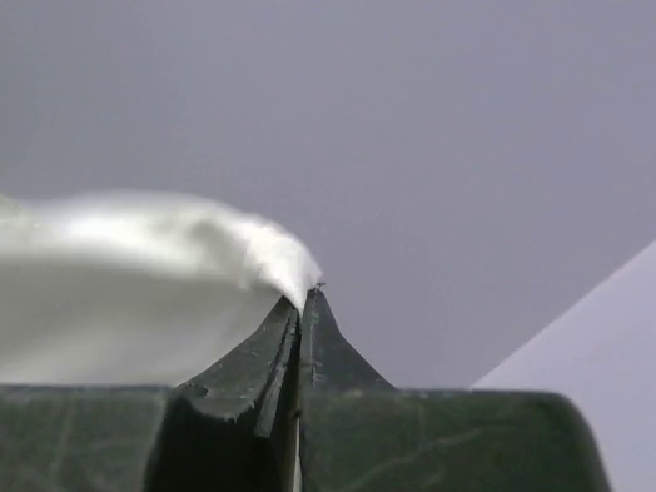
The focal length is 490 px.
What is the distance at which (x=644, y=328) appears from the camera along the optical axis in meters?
0.430

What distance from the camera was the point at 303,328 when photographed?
0.362 ft

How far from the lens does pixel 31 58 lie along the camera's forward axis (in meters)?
0.660

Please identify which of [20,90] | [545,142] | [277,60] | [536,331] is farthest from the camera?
[20,90]

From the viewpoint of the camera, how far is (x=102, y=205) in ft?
2.550

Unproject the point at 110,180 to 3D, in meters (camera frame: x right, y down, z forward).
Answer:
(-0.329, -0.099, 0.738)

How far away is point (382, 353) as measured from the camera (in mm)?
733

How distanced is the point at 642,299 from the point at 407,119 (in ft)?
0.931

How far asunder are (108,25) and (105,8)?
2.1 centimetres

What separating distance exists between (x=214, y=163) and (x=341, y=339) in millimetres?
581

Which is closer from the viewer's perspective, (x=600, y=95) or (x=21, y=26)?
(x=600, y=95)

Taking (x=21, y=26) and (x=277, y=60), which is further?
(x=21, y=26)

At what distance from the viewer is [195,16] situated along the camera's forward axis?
0.541 meters

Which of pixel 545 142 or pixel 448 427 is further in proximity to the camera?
pixel 545 142

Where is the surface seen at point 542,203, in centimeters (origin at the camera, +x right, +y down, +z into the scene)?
(22.6, -4.5, 51.9)

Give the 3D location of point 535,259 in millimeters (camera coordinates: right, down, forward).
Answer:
(234, 16, 557)

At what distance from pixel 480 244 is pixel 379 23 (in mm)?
268

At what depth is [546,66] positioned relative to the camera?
447 millimetres

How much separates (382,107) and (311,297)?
425mm

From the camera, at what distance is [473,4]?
440 millimetres

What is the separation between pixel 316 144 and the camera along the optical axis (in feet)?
1.893

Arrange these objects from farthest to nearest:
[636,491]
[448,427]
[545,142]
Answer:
[545,142] → [636,491] → [448,427]

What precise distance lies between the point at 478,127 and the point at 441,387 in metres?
0.401
